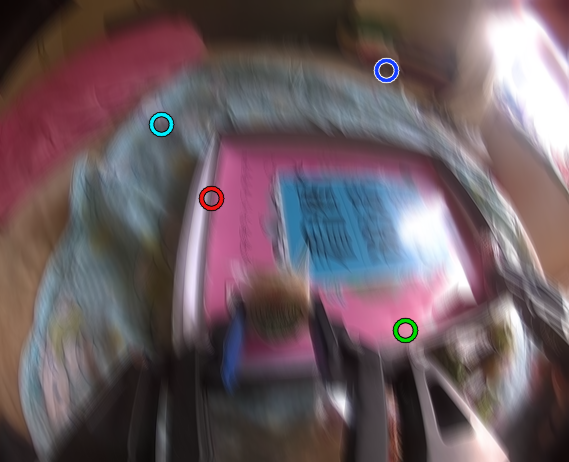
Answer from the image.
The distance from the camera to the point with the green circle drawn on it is 13.1 cm.
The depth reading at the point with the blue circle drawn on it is 97.8 cm.
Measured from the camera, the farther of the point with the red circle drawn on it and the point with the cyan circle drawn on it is the point with the cyan circle drawn on it.
